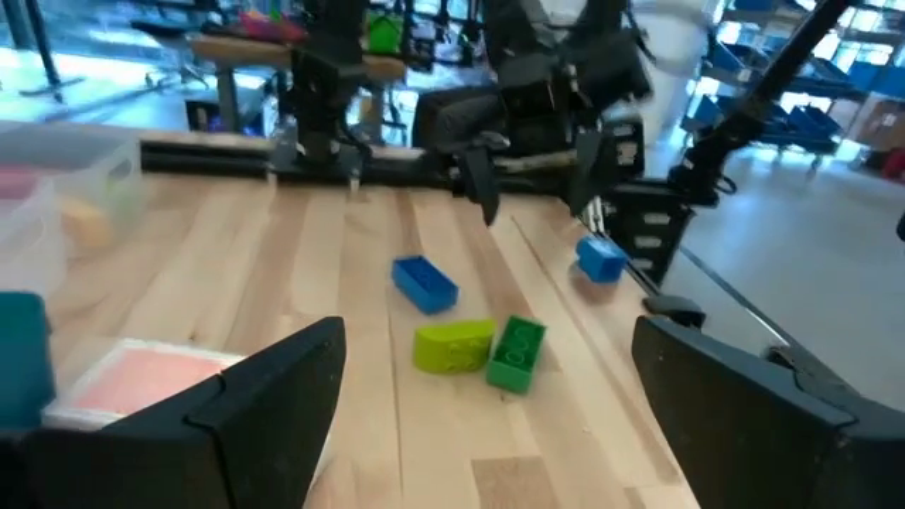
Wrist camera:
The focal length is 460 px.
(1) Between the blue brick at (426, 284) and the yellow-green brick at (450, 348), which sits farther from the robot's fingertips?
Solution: the blue brick
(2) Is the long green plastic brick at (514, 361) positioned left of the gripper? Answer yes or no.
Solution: no
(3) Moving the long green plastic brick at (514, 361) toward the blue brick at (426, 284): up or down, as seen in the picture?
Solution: up
